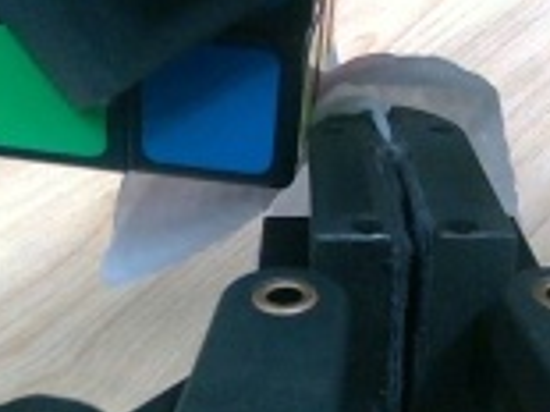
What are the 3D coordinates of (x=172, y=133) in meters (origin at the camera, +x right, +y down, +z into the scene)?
(-0.009, -0.007, 0.071)

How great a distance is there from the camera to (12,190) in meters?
0.268

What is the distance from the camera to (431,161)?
110mm

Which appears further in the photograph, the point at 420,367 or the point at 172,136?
the point at 420,367

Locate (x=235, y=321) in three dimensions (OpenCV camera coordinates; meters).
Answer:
(-0.004, 0.012, 0.083)

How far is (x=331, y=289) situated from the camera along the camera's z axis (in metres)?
0.088

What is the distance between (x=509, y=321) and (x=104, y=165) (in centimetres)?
4.6

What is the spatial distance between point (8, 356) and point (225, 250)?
0.067 meters

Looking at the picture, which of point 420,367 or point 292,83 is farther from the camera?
point 420,367

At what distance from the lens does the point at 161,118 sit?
70mm

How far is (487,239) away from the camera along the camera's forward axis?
9.1cm

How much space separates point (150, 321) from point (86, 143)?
0.505 ft

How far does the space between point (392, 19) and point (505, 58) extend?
0.178ft

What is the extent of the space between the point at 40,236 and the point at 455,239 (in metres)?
0.186

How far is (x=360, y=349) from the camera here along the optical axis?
97mm

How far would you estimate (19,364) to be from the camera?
0.215 metres

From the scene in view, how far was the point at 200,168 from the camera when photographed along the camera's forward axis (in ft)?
0.239

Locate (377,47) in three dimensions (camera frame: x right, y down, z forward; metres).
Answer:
(0.042, -0.064, 0.309)

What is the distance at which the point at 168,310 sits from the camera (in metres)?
0.223

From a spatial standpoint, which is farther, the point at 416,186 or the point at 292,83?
the point at 416,186

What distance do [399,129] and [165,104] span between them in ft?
0.201
